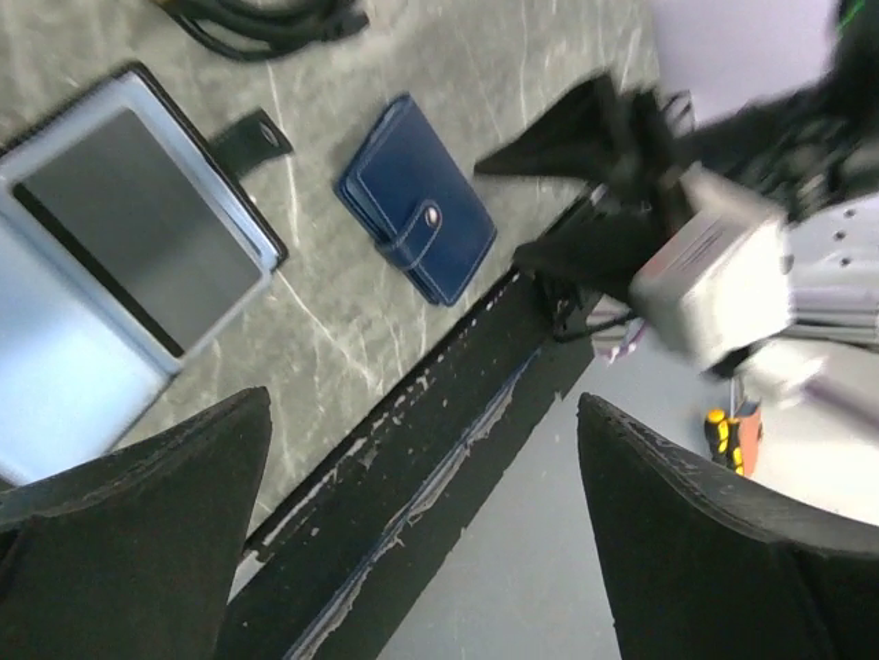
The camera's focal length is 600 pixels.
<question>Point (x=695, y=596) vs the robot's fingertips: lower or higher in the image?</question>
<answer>Lower</answer>
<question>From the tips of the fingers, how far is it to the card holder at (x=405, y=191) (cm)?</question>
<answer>Around 20 centimeters</answer>
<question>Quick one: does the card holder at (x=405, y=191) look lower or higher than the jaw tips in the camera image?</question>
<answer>Higher</answer>
